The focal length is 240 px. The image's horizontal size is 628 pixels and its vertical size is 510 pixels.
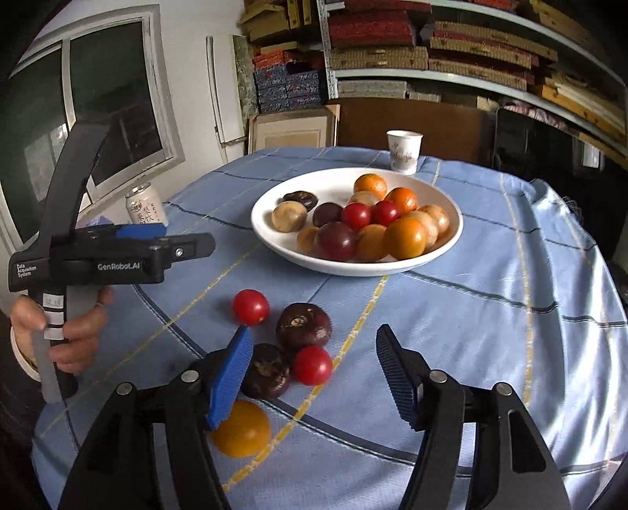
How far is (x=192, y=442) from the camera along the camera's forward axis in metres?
0.045

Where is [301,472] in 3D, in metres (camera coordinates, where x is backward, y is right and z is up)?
(-0.106, -0.009, -0.123)

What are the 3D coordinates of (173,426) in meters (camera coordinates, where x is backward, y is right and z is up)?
(-0.048, -0.040, -0.045)

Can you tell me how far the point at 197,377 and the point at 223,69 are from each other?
70.25 inches

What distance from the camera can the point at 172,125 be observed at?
3.501ft

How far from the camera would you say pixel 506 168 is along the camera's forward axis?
80.9cm

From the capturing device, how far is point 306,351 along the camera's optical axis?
155 millimetres

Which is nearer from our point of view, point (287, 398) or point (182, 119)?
point (287, 398)

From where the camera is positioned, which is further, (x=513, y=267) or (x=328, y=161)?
(x=328, y=161)

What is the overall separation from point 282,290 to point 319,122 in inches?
51.77

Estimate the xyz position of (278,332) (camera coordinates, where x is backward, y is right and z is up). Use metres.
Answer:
(-0.176, -0.028, -0.049)

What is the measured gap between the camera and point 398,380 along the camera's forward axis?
0.273 ft

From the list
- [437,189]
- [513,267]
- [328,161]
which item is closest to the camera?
[513,267]

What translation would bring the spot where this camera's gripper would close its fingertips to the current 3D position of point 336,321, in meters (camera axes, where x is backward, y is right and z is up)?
(-0.068, 0.016, -0.008)

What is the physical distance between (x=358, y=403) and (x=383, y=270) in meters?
0.104

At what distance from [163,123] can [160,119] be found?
0.119 feet

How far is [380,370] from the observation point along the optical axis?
15.9 centimetres

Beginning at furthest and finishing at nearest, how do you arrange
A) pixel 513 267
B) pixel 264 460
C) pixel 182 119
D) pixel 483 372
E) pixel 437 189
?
pixel 182 119, pixel 437 189, pixel 513 267, pixel 483 372, pixel 264 460

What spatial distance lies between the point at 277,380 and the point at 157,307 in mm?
175

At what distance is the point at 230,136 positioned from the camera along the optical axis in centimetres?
141.2

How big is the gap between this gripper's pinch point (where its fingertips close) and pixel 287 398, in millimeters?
61

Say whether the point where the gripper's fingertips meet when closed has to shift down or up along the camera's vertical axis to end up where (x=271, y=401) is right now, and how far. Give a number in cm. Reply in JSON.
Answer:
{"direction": "down", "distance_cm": 5.6}

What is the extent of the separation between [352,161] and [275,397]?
0.529 metres

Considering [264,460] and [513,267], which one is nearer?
[264,460]

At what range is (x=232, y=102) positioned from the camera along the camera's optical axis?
1.291 metres

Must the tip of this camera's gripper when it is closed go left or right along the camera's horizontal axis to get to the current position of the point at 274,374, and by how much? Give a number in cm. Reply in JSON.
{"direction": "left", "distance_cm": 2.8}

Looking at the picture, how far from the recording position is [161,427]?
0.124 m
